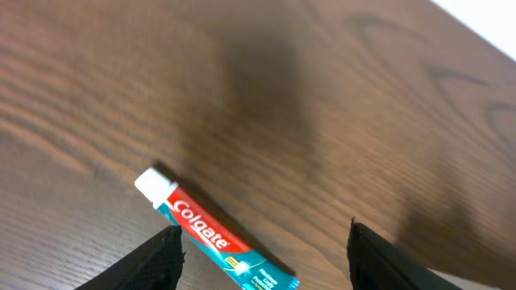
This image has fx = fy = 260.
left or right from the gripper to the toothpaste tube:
left
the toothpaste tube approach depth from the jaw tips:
7 centimeters
